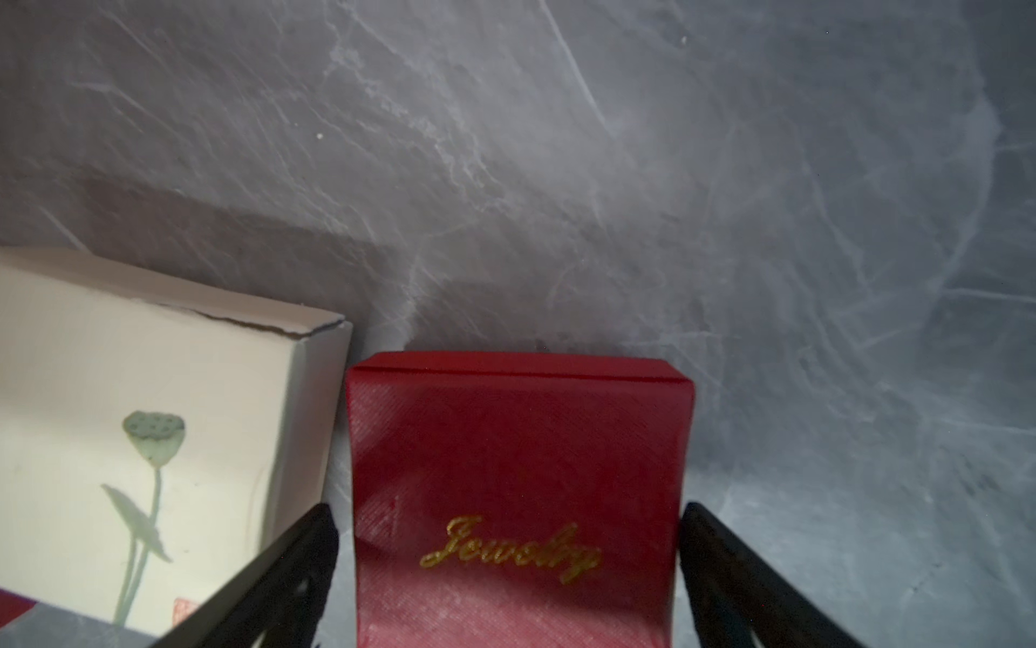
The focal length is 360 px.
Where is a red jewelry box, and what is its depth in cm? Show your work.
Position in the image: (519, 455)
Edge pixels: (354, 500), (679, 500)
Size in the image = 679 - 354 = 325 px
Physical size: about 8.0 cm
Distance from the camera = focal length * physical size / size in the image = 360 * 8.0 / 325 = 8.9 cm
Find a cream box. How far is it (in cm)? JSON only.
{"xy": [170, 385], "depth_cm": 9.0}
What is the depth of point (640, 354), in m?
0.120
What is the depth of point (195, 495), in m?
0.094
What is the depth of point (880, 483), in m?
0.120
